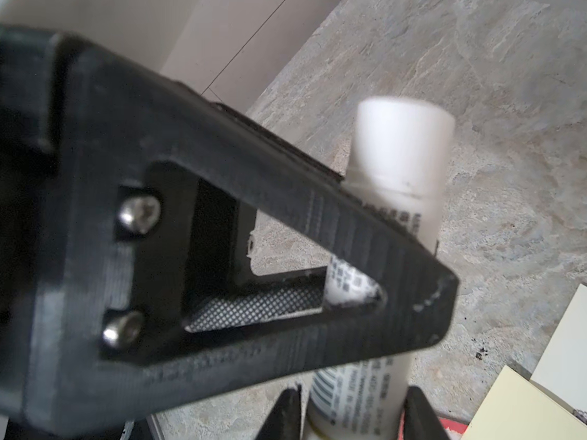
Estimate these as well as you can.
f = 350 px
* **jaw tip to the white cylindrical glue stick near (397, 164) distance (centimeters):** 6.3
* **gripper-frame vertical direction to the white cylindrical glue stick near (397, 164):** up
